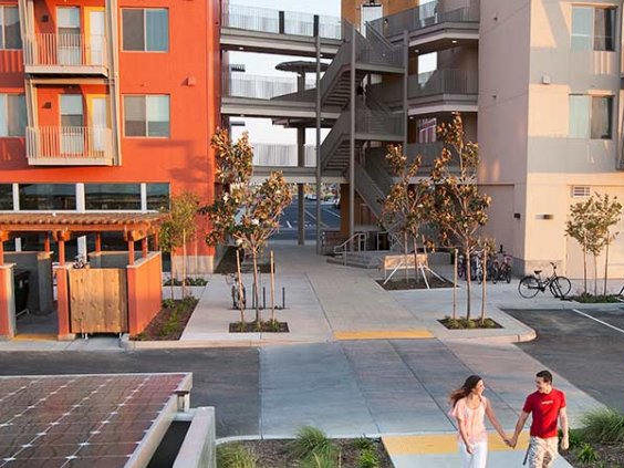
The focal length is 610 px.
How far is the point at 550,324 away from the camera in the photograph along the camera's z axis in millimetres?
17208

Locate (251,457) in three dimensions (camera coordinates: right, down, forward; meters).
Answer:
(-0.77, 2.85, 7.83)

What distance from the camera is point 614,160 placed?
81.2 ft

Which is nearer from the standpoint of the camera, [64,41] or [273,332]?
[273,332]

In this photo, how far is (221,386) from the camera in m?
11.7

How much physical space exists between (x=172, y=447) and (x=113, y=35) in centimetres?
2055

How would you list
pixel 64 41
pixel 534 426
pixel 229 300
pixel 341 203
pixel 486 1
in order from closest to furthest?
pixel 534 426
pixel 229 300
pixel 64 41
pixel 486 1
pixel 341 203

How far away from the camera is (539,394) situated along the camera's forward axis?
7084 millimetres

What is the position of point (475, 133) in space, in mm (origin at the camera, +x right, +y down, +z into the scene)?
(7828, -4837, 29819)

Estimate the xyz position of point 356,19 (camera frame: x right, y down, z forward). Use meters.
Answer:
(2.75, -13.23, 38.02)

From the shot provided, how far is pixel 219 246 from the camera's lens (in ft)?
101

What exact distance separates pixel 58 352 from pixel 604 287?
1772cm

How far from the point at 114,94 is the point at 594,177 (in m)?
19.3

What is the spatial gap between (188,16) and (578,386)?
796 inches

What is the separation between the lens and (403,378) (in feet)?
39.5

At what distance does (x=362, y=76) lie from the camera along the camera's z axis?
32.4 m

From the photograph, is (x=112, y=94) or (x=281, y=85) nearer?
(x=112, y=94)

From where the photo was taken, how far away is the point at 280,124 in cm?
3724

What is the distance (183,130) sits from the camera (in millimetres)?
25090

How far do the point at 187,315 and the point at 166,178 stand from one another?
9.25 metres

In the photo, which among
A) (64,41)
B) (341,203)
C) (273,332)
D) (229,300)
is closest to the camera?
(273,332)

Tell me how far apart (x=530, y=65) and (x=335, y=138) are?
10.7 meters
